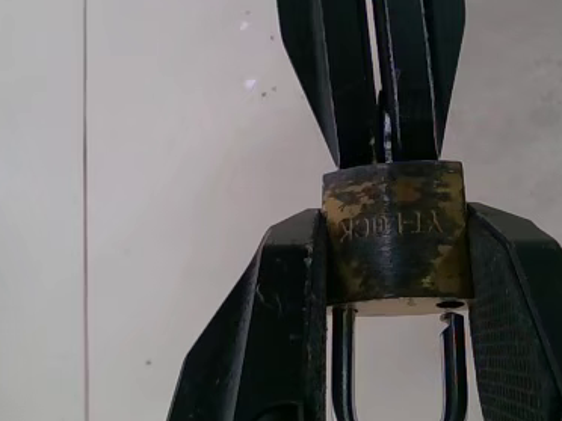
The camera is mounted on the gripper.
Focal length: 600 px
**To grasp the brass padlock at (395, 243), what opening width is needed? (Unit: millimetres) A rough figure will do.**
21mm

